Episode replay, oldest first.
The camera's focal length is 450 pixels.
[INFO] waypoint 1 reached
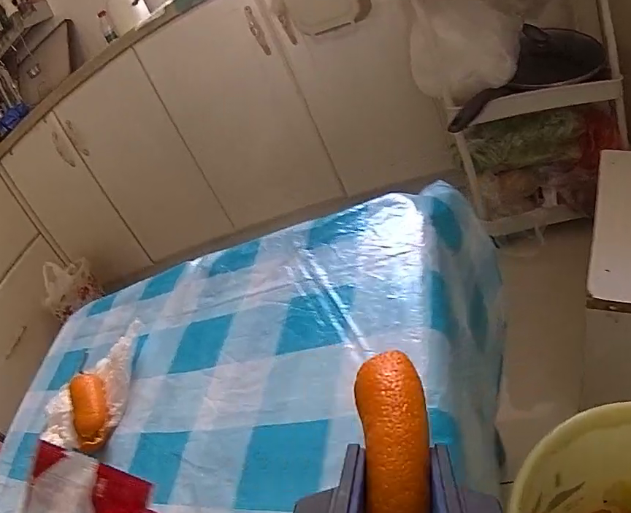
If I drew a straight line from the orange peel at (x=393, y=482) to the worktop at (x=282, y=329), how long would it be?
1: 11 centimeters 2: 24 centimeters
2: 24 centimeters
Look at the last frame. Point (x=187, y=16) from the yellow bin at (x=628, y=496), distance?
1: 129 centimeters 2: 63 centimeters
1: 129 centimeters
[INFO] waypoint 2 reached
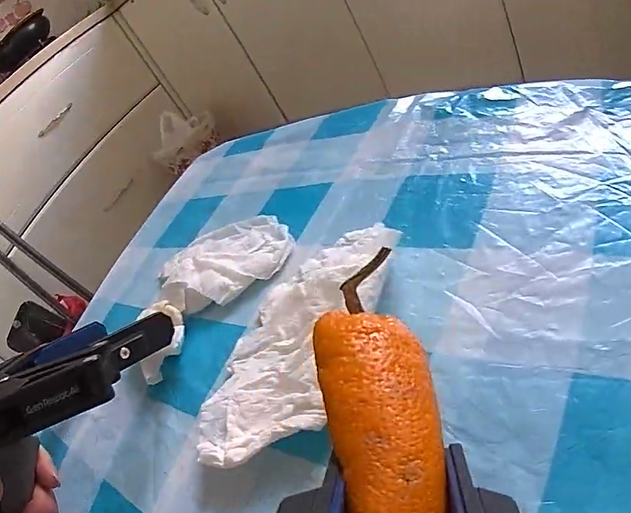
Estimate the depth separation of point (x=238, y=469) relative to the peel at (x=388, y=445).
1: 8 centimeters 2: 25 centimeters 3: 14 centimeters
1: 8 centimeters
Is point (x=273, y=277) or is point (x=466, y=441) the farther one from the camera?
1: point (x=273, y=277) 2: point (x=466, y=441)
1: point (x=273, y=277)
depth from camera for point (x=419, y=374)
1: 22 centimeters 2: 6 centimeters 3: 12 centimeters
3: 12 centimeters
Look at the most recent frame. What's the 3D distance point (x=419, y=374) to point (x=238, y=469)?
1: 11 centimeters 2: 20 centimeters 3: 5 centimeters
1: 11 centimeters
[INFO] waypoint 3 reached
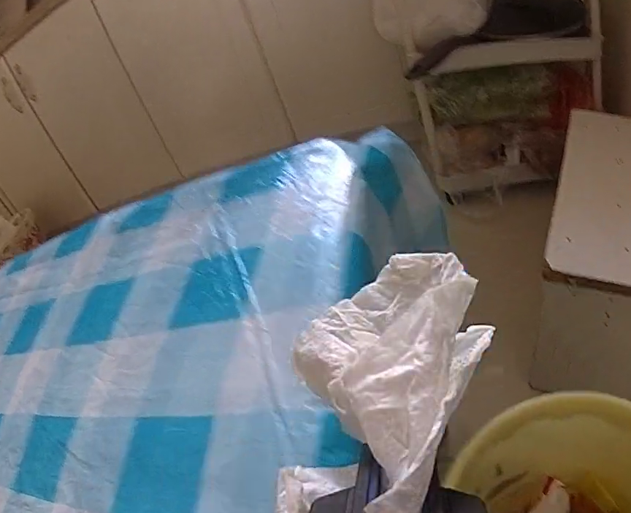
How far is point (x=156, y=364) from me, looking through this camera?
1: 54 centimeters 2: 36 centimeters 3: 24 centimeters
3: 24 centimeters
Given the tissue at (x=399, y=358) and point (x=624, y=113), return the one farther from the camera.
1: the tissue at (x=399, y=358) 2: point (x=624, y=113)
2: point (x=624, y=113)
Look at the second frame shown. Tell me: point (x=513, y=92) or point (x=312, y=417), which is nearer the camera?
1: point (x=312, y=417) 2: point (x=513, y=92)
1: point (x=312, y=417)
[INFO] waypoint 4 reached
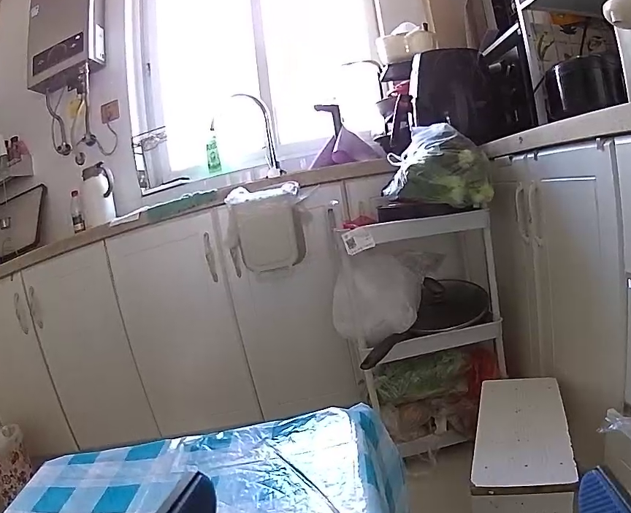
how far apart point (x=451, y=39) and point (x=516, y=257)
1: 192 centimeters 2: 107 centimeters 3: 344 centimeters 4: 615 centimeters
2: 107 centimeters
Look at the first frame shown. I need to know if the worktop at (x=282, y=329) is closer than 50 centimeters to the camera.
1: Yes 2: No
1: Yes
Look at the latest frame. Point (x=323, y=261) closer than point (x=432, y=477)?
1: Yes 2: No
2: No
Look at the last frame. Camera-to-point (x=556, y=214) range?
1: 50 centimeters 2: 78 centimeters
2: 78 centimeters
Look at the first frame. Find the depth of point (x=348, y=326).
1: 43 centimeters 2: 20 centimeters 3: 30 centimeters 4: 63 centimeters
3: 30 centimeters
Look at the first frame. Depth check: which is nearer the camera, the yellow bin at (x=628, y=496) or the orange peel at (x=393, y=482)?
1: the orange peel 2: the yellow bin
1: the orange peel
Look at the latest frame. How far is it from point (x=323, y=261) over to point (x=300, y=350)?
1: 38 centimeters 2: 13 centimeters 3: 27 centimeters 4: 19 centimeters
3: 27 centimeters
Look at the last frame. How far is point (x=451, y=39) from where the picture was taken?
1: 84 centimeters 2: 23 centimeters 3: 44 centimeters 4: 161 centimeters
4: 161 centimeters
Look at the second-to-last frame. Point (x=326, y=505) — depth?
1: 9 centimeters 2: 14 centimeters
1: 9 centimeters
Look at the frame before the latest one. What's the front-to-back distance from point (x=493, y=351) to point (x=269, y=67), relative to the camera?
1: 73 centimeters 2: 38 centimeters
2: 38 centimeters
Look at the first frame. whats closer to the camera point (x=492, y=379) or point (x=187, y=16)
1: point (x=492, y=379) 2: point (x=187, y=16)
1: point (x=492, y=379)
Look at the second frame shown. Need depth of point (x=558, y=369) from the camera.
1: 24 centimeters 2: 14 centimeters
2: 14 centimeters
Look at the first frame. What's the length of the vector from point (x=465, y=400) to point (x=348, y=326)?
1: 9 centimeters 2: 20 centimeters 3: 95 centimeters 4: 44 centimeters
1: 9 centimeters
